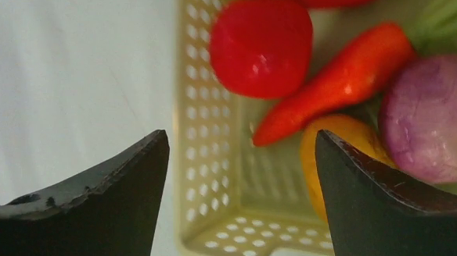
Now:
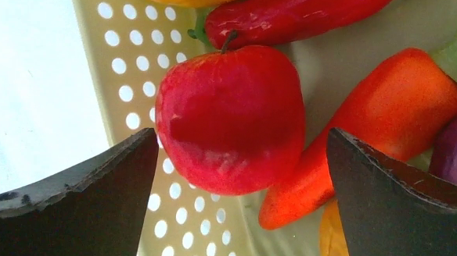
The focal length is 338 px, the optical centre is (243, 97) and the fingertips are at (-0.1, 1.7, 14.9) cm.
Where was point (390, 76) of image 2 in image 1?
[373, 37]
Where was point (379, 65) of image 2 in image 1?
[367, 32]
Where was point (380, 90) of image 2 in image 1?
[365, 44]
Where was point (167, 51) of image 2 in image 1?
out of view
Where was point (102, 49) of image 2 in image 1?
out of view
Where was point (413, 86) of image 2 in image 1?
[386, 44]
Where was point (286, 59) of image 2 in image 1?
[309, 16]
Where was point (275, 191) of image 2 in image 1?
[274, 111]
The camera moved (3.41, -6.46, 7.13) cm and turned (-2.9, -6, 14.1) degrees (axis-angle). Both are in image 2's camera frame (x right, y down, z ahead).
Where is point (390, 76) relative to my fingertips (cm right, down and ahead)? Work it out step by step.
In image 1: (373, 37)
Lens distortion: small
With the camera's turn undone = (373, 37) rotated by (2.9, 6, -14.1) degrees = (395, -20)
Shift in y = -20 - 76 = -96 px
Pixels from centre = -20 - 97 = -117 px
Depth = (focal length * move down - pixels from centre * move ahead) / shift = (338 * (-6.46) - (-117) * 7.13) / (-96) = (-2183.48 - (-834.21)) / (-96) = -1349.27 / (-96) = 14.1 cm
Right of the camera = (x - centre x) * depth / focal length = (390 - 243) * 14.1 / 338 = 6.1 cm
Down from the camera = (y - centre y) * depth / focal length = (76 - 97) * 14.1 / 338 = -0.9 cm
From the fingertips = (right, down, depth) - fingertips = (6.1, -0.9, 14.1) - (-0.1, 1.7, 14.9) = (6.2, -2.6, -0.8) cm
If I closed now, would that point be between the fingertips? no
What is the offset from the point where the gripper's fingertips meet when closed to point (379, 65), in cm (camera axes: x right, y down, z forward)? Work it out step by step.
In image 1: (367, 32)
Lens distortion: small
With the camera's turn undone = (367, 32) rotated by (2.9, 6, -14.1) degrees = (387, -24)
Shift in y = -24 - 65 = -89 px
Pixels from centre = -24 - 97 = -121 px
Depth = (focal length * move down - pixels from centre * move ahead) / shift = (338 * (-6.46) - (-121) * 7.13) / (-89) = (-2183.48 - (-862.73)) / (-89) = -1320.75 / (-89) = 14.8 cm
Right of the camera = (x - centre x) * depth / focal length = (379 - 243) * 14.8 / 338 = 6.0 cm
Down from the camera = (y - centre y) * depth / focal length = (65 - 97) * 14.8 / 338 = -1.4 cm
From the fingertips = (right, down, depth) - fingertips = (6.0, -1.4, 14.8) - (-0.1, 1.7, 14.9) = (6.1, -3.1, -0.1) cm
If I closed now, would that point be between the fingertips? no
